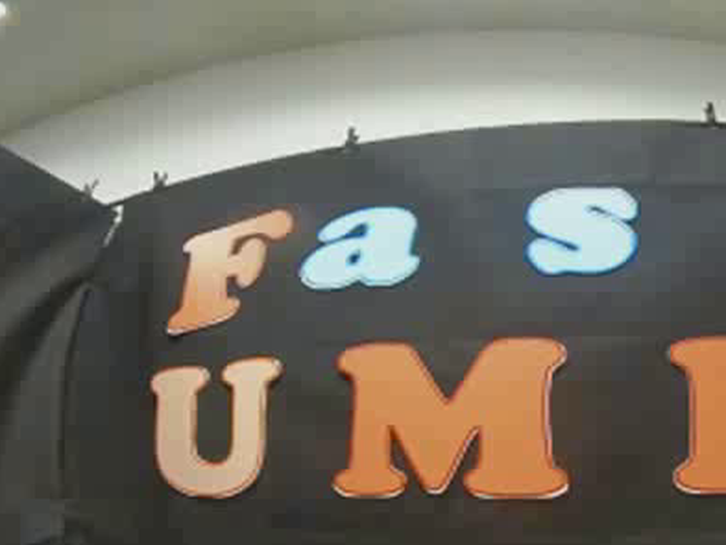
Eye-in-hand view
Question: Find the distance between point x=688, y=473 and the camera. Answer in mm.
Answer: 657

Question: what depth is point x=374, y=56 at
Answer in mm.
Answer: 1403

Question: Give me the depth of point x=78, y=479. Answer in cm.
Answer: 100

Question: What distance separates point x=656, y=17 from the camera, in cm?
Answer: 133

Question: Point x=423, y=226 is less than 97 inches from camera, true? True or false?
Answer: true

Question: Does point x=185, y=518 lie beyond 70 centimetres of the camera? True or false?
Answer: true

